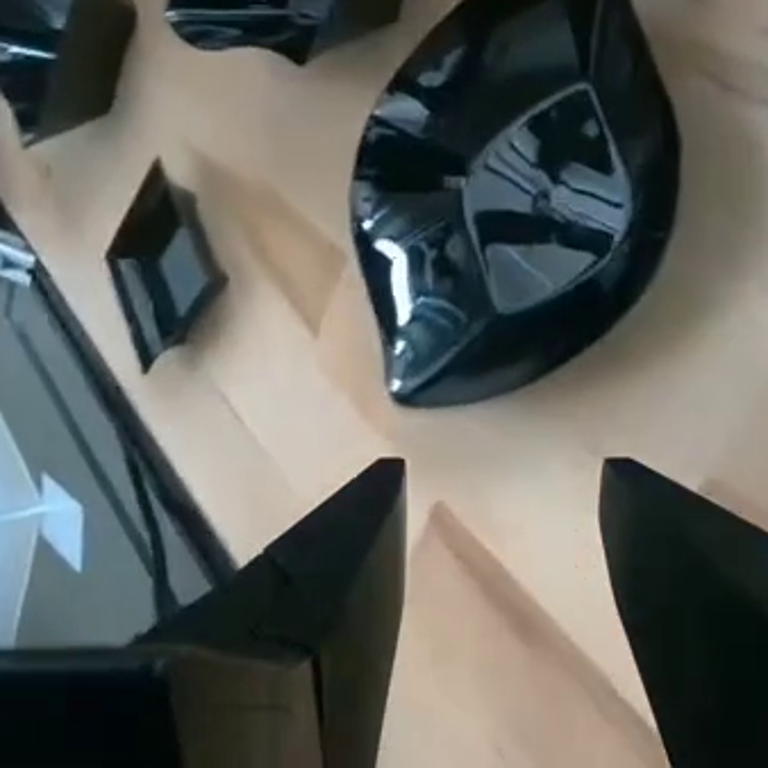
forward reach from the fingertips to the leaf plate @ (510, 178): 2.1 in
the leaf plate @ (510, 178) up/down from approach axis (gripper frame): 1.5 in up
